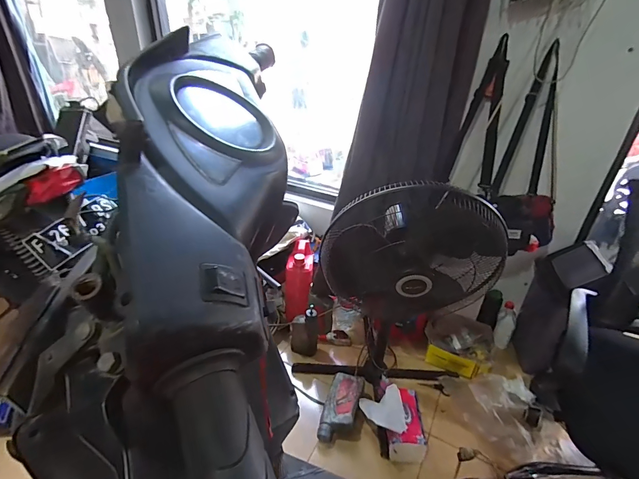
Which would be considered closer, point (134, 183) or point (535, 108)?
point (134, 183)

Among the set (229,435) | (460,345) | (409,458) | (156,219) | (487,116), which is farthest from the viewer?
(460,345)

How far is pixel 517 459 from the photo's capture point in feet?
3.411

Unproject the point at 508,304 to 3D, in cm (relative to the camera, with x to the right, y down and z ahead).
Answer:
(80.8, 28.0, 144.6)

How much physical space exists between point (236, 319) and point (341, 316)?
1.377 m

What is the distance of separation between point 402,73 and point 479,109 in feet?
0.903

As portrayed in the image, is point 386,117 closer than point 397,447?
No

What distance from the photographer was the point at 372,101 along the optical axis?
1.146 meters

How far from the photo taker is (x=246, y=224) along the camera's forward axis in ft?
0.754

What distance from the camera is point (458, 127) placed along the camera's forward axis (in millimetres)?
1137

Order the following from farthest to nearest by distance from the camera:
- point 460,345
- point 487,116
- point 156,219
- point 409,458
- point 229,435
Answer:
point 460,345, point 487,116, point 409,458, point 156,219, point 229,435

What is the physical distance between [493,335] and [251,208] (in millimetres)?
1442

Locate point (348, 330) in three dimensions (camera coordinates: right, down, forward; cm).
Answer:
(12.9, 39.9, 148.0)

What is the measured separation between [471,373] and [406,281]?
0.707m

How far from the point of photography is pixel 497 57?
102.7 centimetres

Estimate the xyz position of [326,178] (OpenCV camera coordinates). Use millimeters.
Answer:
(40, -377, 2074)

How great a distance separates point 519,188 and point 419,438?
0.836m

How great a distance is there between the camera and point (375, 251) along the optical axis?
794 millimetres

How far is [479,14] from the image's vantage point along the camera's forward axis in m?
1.008

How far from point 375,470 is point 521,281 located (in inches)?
36.45

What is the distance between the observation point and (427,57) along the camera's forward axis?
3.418ft

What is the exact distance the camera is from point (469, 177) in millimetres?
1167

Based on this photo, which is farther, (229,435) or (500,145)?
(500,145)
